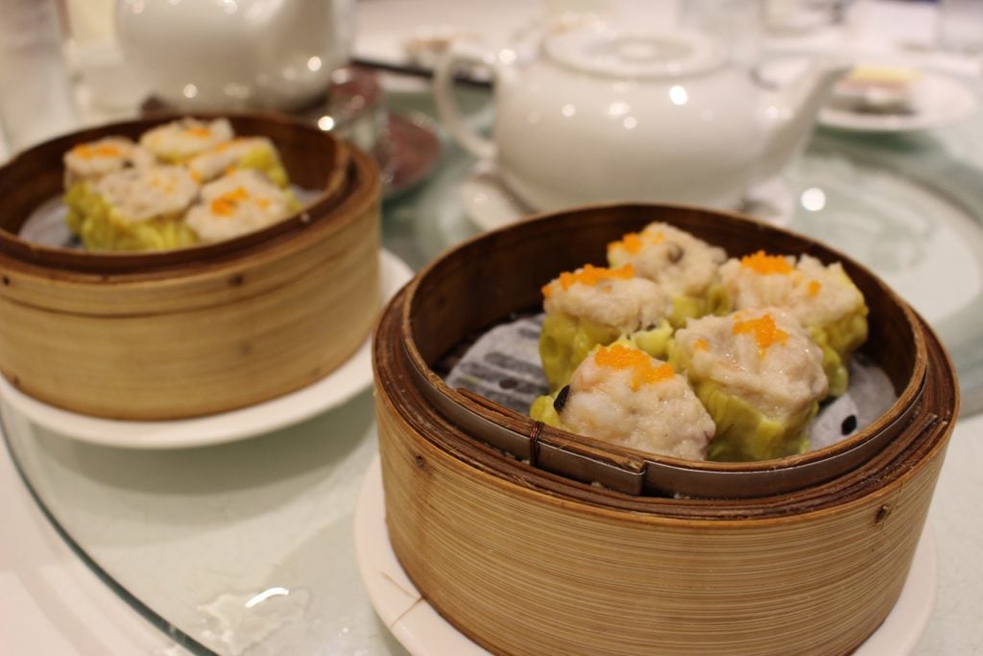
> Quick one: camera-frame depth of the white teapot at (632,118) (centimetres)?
That's 57.6 centimetres.
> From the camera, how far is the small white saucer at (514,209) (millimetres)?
634 millimetres, roughly.
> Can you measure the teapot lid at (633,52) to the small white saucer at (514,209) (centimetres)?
Best guess: 9.4 centimetres.
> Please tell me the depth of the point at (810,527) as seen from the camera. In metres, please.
Approximately 0.378 metres.
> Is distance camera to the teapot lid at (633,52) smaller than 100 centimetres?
yes
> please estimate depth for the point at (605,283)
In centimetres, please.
Somewhere near 46.1 centimetres.
